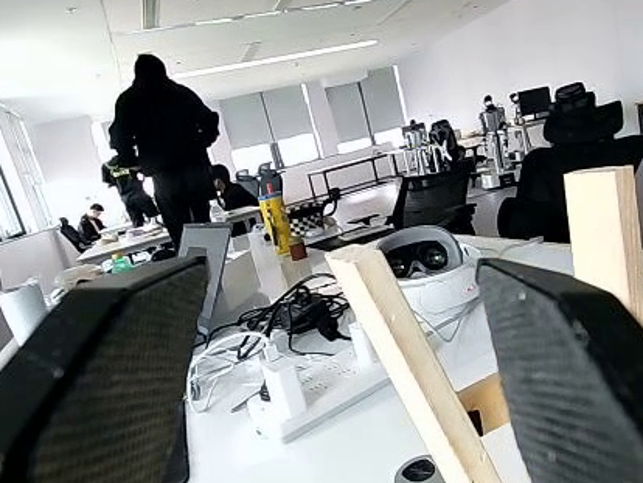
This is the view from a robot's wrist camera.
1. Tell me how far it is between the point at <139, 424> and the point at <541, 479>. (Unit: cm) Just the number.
6.3
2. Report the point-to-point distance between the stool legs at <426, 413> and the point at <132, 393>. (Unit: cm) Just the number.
19.7
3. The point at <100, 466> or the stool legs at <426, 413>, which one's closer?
point at <100, 466>
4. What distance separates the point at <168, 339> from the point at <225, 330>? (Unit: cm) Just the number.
90.6
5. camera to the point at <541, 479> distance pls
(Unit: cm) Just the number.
7.4
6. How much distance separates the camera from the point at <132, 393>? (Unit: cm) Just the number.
7.0
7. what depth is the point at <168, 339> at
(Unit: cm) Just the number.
8.1
